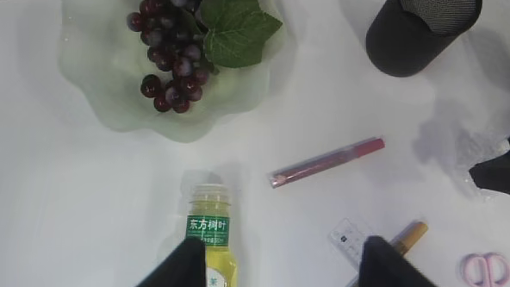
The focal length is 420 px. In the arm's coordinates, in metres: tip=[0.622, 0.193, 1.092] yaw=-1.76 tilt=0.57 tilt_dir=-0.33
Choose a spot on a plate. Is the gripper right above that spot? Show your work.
Plate: at (104, 60)
Going straight down, the gripper lands at: (249, 246)
Error right in the image ≈ -0.158 m
Error up in the image ≈ 0.190 m
Image right, in the arm's axes = (cos(yaw), sin(yaw)) = (cos(-1.76), sin(-1.76)) = (-0.188, -0.982)
Image up, in the arm's axes = (-sin(yaw), cos(yaw)) = (0.982, -0.188)
Move = error right × image right + error up × image up = -0.158 × (-0.188, -0.982) + 0.190 × (0.982, -0.188) = (0.216, 0.119) m
New position = tip + move = (0.622, 0.193) + (0.216, 0.119) = (0.838, 0.312) m
Distance to move = √(0.216² + 0.119²) = 0.247 m
Lined up (within 0.02 m)? 0.247 ≥ 0.02, so no
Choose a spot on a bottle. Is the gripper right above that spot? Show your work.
Bottle: at (209, 215)
Going straight down, the gripper lands at: (249, 246)
Error right in the image ≈ -0.039 m
Error up in the image ≈ 0.028 m
Image right, in the arm's axes = (cos(yaw), sin(yaw)) = (cos(-1.76), sin(-1.76)) = (-0.188, -0.982)
Image up, in the arm's axes = (-sin(yaw), cos(yaw)) = (0.982, -0.188)
Move = error right × image right + error up × image up = -0.039 × (-0.188, -0.982) + 0.028 × (0.982, -0.188) = (0.035, 0.033) m
New position = tip + move = (0.622, 0.193) + (0.035, 0.033) = (0.657, 0.226) m
Distance to move = √(0.035² + 0.033²) = 0.048 m
Lined up (within 0.02 m)? 0.048 ≥ 0.02, so no
